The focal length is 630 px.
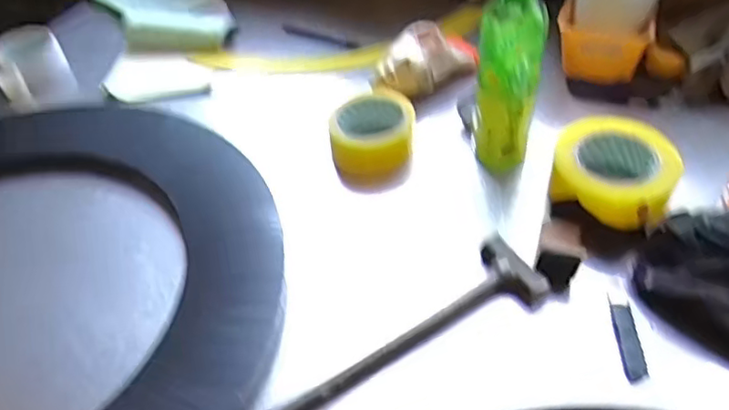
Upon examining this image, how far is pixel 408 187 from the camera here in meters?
0.752

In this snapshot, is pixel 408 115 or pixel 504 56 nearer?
pixel 504 56

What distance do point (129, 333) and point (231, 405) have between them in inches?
5.34

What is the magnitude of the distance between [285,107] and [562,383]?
1.618ft

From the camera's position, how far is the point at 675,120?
2.442ft

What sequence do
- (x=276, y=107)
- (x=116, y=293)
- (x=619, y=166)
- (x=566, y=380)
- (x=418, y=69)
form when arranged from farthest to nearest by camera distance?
(x=276, y=107)
(x=418, y=69)
(x=619, y=166)
(x=116, y=293)
(x=566, y=380)

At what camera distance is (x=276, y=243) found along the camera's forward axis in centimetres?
59.7

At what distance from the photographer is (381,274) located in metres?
0.732

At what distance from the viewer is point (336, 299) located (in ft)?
2.364

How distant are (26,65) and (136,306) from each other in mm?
476

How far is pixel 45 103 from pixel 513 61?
0.663 m

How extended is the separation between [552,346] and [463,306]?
0.084 meters

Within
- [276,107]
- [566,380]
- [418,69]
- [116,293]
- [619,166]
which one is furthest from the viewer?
[276,107]

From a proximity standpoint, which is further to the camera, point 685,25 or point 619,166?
point 685,25

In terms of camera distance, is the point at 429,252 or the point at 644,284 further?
the point at 429,252

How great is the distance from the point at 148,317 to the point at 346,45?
19.99 inches

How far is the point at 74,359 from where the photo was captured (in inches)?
21.65

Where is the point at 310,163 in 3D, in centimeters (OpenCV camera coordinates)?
(-6.7, -5.1, 77.6)

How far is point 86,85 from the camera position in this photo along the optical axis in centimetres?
96.1

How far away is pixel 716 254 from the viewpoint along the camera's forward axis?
556 mm

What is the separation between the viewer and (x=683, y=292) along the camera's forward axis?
0.547 m

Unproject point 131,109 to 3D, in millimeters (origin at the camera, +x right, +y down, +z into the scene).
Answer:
(-298, -122, 808)

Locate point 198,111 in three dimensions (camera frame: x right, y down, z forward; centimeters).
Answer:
(-21.5, -12.1, 81.4)
